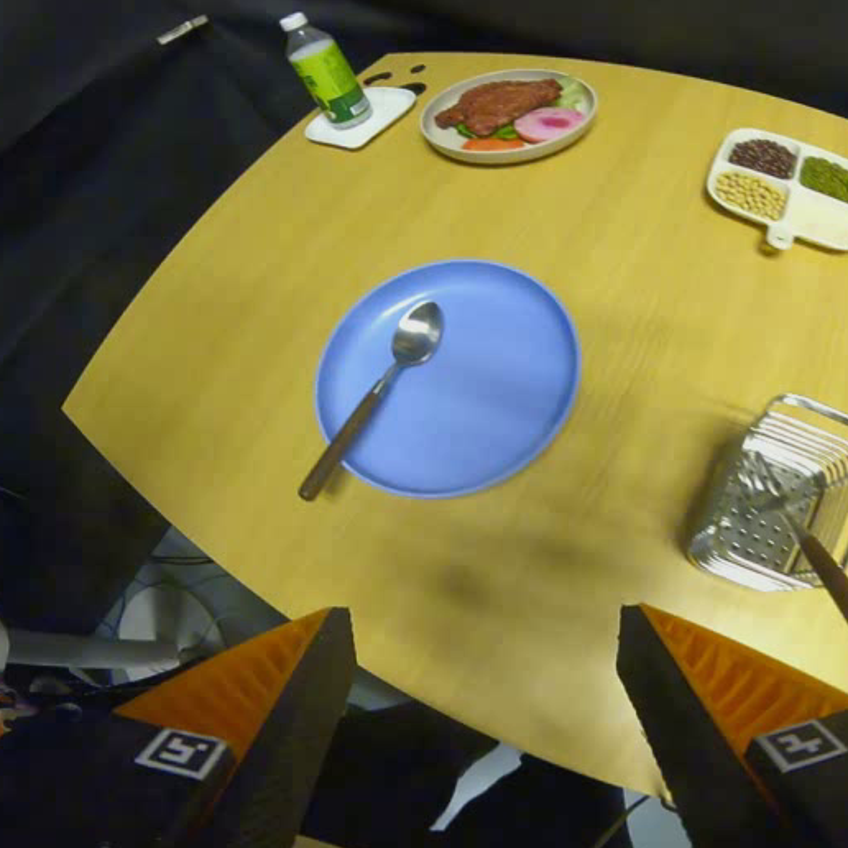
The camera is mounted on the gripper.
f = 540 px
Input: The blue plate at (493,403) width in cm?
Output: approximately 20 cm
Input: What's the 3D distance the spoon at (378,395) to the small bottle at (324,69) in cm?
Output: approximately 47 cm
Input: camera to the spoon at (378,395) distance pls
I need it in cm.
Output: approximately 38 cm
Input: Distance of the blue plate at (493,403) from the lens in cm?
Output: approximately 38 cm
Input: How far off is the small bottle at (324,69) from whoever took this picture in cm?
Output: approximately 48 cm
